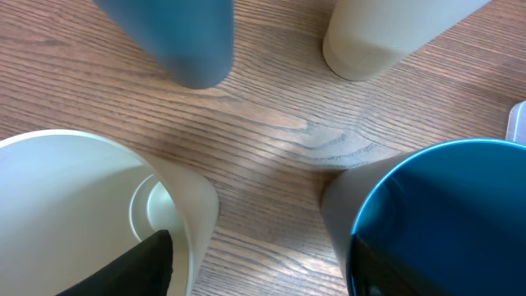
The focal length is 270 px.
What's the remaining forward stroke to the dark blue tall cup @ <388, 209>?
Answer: Around 11.0 cm.
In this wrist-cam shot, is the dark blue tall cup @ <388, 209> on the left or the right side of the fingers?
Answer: Right.
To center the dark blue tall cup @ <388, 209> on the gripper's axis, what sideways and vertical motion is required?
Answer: Right by 10.6 cm, down by 7.3 cm.
